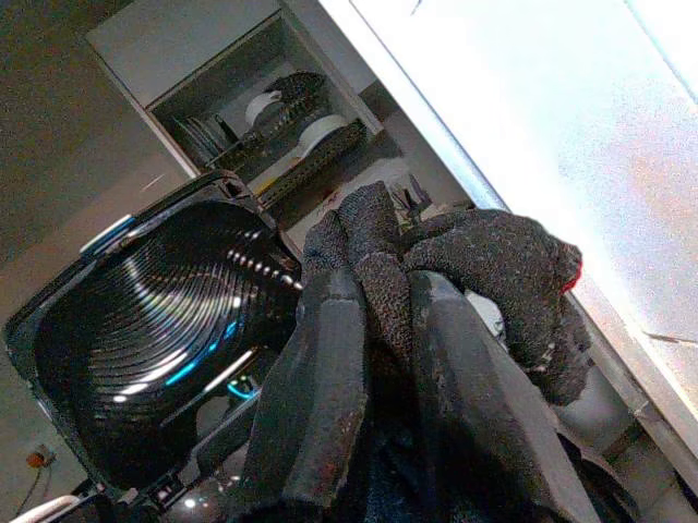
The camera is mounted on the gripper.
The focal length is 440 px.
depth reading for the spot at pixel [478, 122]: 297 millimetres
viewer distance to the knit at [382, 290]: 86 millimetres
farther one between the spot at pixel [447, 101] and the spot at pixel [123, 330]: the spot at pixel [123, 330]
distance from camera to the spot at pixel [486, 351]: 68 millimetres
